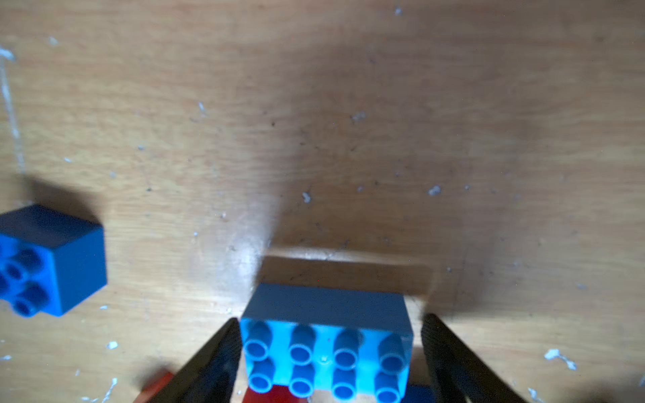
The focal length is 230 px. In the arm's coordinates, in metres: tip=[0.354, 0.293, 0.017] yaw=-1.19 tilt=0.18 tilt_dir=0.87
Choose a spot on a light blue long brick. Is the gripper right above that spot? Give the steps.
Light blue long brick: pixel (328, 356)
Going straight down, the gripper lands at: (327, 329)
Offset right in the picture ≈ 0.001 m
Offset up in the picture ≈ -0.002 m
Picture right, in the arm's axes = (cos(yaw), sin(yaw)) = (cos(-1.19), sin(-1.19)) = (0.372, -0.928)
Picture up, in the arm's axes = (-sin(yaw), cos(yaw)) = (0.928, 0.372)
Move = offset right · picture right + offset up · picture up = 0.001 · (0.372, -0.928) + (-0.002) · (0.928, 0.372) = (-0.001, -0.002) m
New position = tip + move = (0.354, 0.293) + (-0.001, -0.002) = (0.353, 0.291) m
Distance to move = √((-0.001)² + (-0.002)²) = 0.002 m
Lined up (within 0.02 m)? 0.002 < 0.02, so yes
